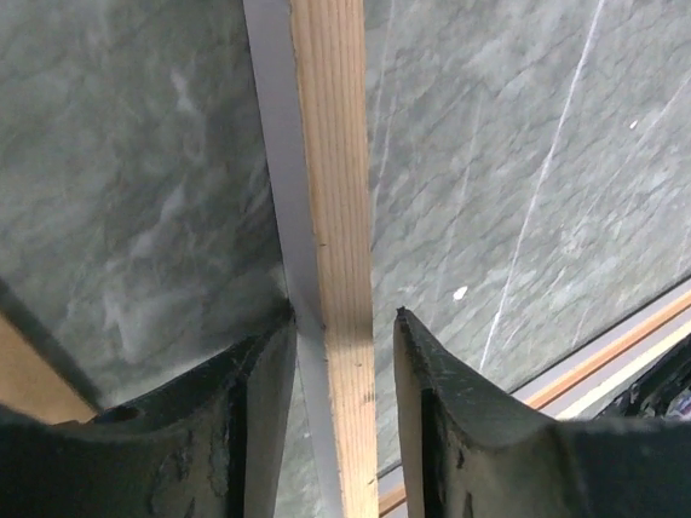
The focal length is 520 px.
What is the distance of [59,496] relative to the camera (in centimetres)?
4.0

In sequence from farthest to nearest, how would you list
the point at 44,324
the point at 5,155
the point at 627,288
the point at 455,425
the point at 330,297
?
the point at 627,288 → the point at 330,297 → the point at 44,324 → the point at 5,155 → the point at 455,425

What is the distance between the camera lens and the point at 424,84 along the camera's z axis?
13.6 centimetres

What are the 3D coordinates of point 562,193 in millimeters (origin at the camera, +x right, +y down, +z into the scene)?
(84, -26, 199)

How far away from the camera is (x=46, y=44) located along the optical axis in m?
0.089

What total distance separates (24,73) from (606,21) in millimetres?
163

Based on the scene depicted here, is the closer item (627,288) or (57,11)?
(57,11)

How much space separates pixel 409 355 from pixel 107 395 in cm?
7.8

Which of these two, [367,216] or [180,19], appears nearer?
[180,19]

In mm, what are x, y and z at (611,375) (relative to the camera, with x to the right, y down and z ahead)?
(159, 70, 305)

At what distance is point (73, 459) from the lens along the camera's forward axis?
41mm

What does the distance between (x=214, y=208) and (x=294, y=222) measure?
0.062ft

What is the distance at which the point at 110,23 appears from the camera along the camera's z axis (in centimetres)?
9.2

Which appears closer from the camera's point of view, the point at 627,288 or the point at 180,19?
the point at 180,19

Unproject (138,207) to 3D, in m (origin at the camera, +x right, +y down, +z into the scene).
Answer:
(-0.044, -0.011, 0.112)

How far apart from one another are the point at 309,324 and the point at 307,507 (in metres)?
0.110

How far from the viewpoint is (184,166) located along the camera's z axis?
0.113 meters

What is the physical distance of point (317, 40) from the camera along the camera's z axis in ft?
0.329

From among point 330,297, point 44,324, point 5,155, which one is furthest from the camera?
point 330,297

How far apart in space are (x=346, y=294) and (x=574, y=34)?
10.7 cm

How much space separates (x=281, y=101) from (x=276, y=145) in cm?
1.2

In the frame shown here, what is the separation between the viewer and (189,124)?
0.109 metres

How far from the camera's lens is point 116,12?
92 millimetres
